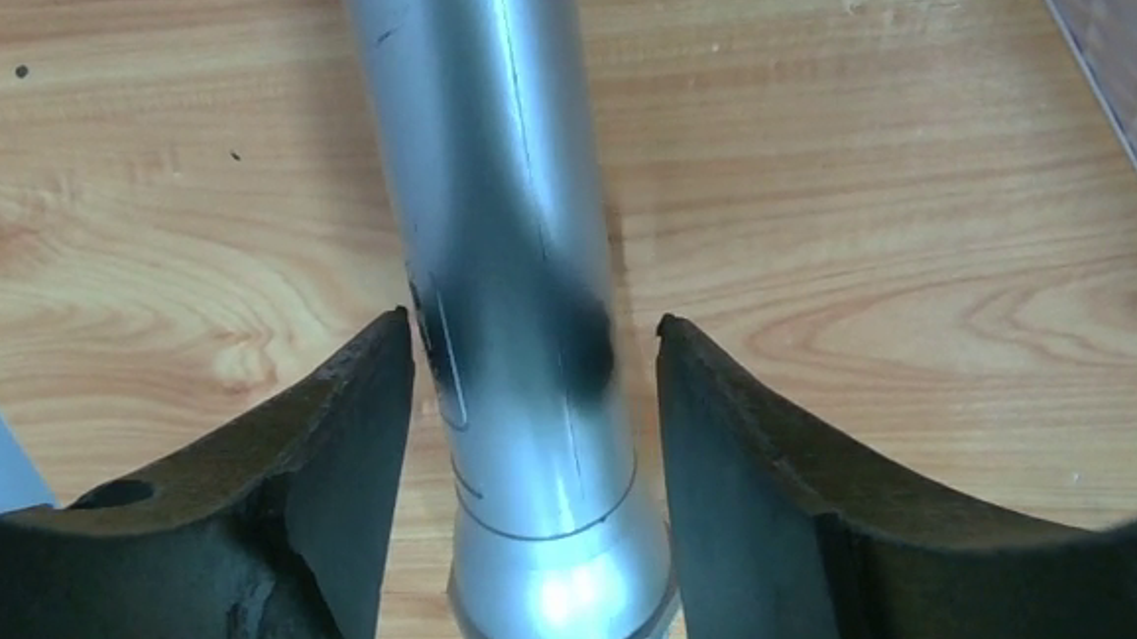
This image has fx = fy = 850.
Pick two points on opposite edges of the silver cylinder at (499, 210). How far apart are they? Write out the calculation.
Real span ≈ 3.2 cm
Edge pixels: (400, 229), (601, 191)
Span in the image = sqrt((601 - 400)^2 + (229 - 191)^2) = 205 px
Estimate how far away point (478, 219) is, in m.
0.125
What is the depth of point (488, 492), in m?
0.150
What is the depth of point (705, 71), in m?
0.146
